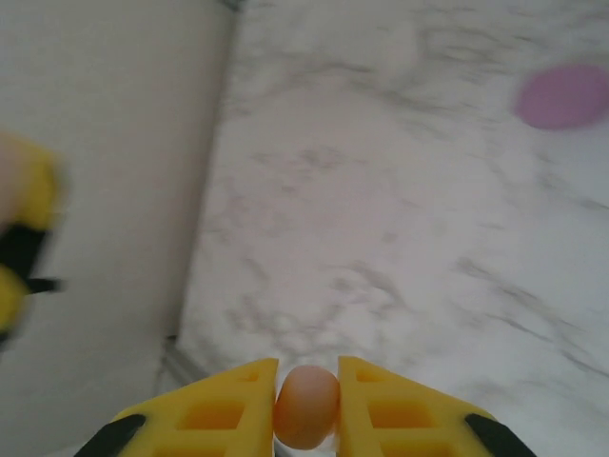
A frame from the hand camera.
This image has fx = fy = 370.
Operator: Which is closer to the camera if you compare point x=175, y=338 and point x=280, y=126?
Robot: Point x=280, y=126
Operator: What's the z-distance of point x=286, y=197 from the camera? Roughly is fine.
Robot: Around 53 centimetres
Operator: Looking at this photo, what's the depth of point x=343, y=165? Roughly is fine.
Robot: Around 45 centimetres
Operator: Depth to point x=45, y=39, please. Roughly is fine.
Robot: Around 60 centimetres
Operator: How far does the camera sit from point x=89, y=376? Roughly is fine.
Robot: Around 69 centimetres
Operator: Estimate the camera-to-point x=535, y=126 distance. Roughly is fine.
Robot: Around 29 centimetres
